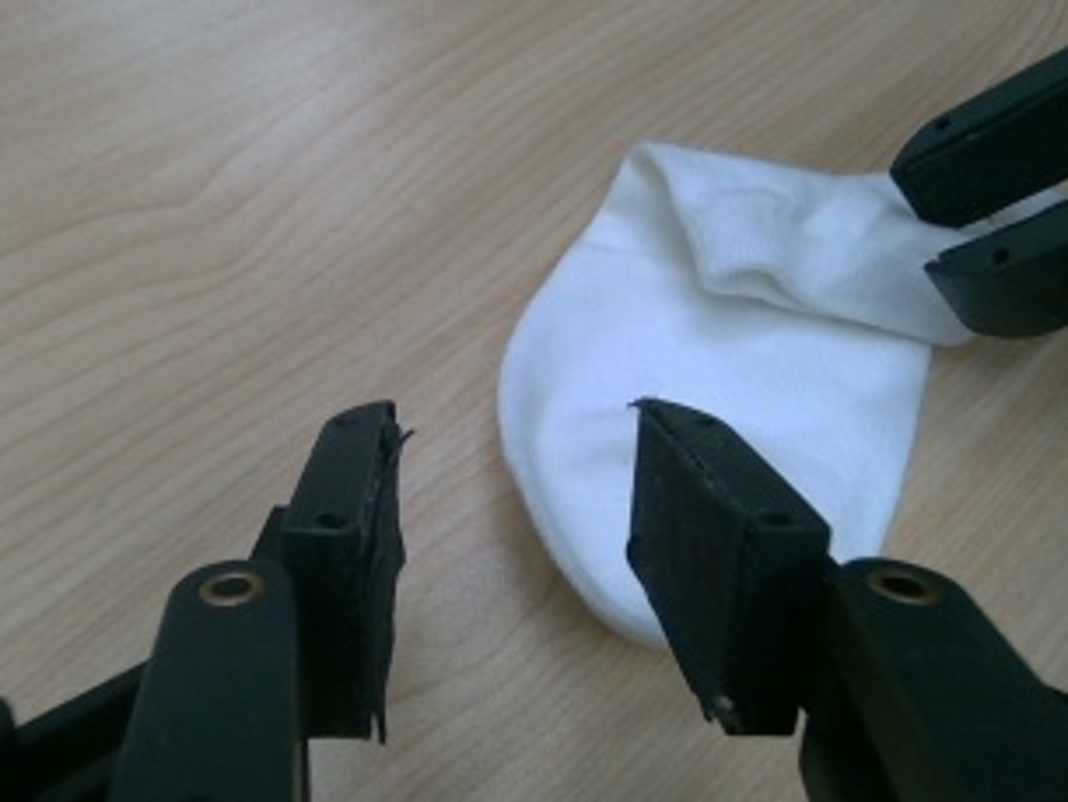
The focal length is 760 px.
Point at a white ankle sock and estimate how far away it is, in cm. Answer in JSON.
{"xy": [740, 302], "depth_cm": 16.3}
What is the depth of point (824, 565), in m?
0.070
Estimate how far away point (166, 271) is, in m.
0.176
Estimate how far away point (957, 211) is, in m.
0.166
